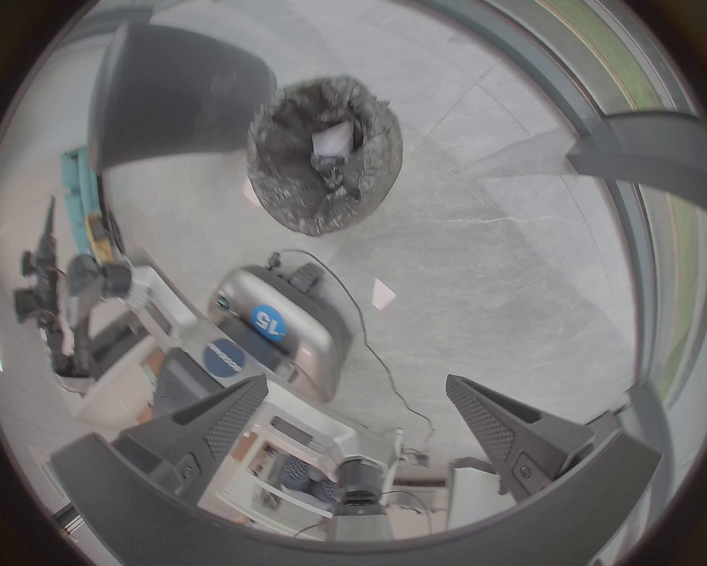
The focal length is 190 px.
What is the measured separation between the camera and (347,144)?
0.319 m

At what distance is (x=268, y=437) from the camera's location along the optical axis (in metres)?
0.304

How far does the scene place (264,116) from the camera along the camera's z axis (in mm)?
220

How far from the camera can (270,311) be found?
0.431 metres

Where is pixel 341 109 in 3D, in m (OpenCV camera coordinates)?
(-0.016, -0.267, 0.227)

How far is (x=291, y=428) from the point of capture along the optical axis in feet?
0.986

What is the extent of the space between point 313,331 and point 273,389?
0.166 meters

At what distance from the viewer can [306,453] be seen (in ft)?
0.987

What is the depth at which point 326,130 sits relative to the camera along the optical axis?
12.04 inches

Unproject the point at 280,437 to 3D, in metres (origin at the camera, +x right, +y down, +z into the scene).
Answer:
(-0.143, 0.303, 0.302)

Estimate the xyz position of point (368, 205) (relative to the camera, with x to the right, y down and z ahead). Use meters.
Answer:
(0.022, -0.110, 0.254)

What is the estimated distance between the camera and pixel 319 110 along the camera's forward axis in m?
0.245

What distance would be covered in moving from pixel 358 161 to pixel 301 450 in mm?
515

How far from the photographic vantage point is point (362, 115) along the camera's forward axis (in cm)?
20.4

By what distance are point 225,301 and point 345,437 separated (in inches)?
16.80
